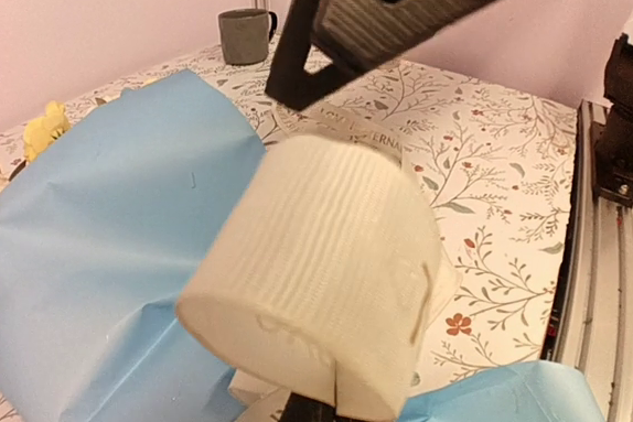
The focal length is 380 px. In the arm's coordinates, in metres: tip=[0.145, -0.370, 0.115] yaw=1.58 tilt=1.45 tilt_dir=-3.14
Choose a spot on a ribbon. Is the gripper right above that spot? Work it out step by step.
Ribbon: pixel (315, 282)
Spot straight below the gripper: (335, 355)
Offset right in the picture ≈ -0.005 m
Offset up in the picture ≈ -0.011 m (measured parallel to the ground, though from here the point appears above the landing spot)
Picture right, in the arm's axes = (cos(yaw), sin(yaw)) = (cos(1.58), sin(1.58)) = (-0.009, 1.000)
Picture up, in the arm's axes = (-sin(yaw), cos(yaw)) = (-1.000, -0.009)
Move = offset right × picture right + offset up × picture up = -0.005 × (-0.009, 1.000) + (-0.011) × (-1.000, -0.009) = (0.011, -0.005) m
Goal = tip + move = (0.145, -0.370) + (0.011, -0.005) = (0.156, -0.375) m
Distance to move = √(0.011² + (-0.005)²) = 0.012 m
Lined up (within 0.02 m)? 0.012 < 0.02, so yes
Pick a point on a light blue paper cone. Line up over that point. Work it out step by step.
Light blue paper cone: pixel (106, 227)
Spot straight below the gripper: (335, 355)
Offset right in the picture ≈ -0.101 m
Offset up in the picture ≈ 0.057 m
Picture right, in the arm's axes = (cos(yaw), sin(yaw)) = (cos(1.58), sin(1.58)) = (-0.009, 1.000)
Picture up, in the arm's axes = (-sin(yaw), cos(yaw)) = (-1.000, -0.009)
Move = offset right × picture right + offset up × picture up = -0.101 × (-0.009, 1.000) + 0.057 × (-1.000, -0.009) = (-0.056, -0.102) m
Goal = tip + move = (0.145, -0.370) + (-0.056, -0.102) = (0.089, -0.472) m
Distance to move = √((-0.056)² + (-0.102)²) = 0.116 m
Lined up before moving (within 0.02 m)? 0.116 ≥ 0.02, so no
